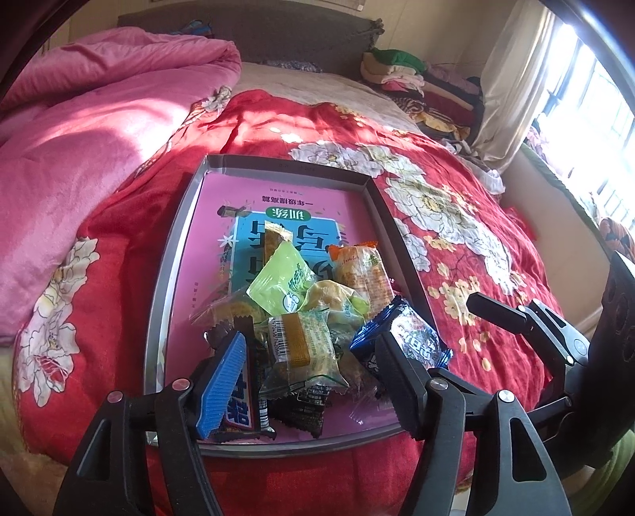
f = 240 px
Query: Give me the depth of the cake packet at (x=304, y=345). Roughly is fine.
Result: Approximately 5in.
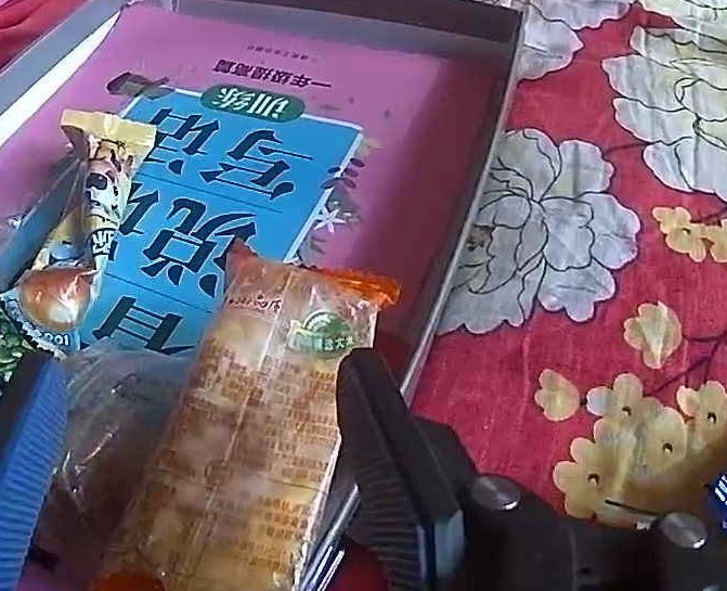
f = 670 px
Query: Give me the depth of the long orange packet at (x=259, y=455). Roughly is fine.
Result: Approximately 6in.
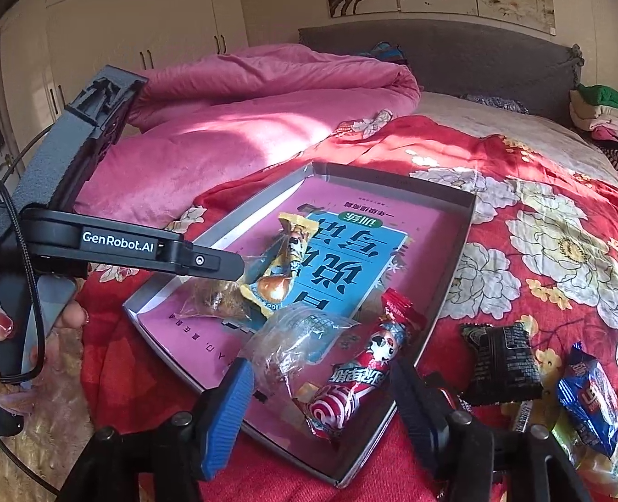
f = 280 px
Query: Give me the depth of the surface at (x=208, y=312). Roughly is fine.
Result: Approximately 8in.
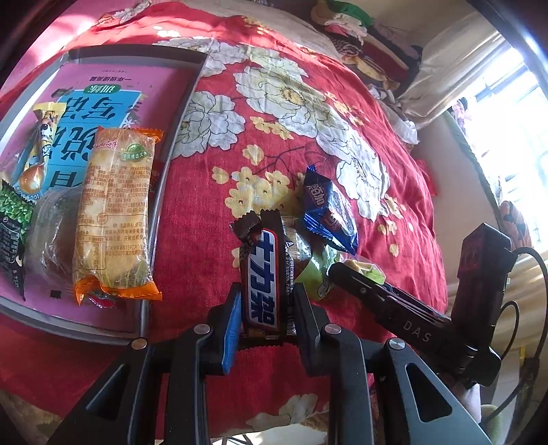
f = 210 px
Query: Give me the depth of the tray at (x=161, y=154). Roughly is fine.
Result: Approximately 6in.
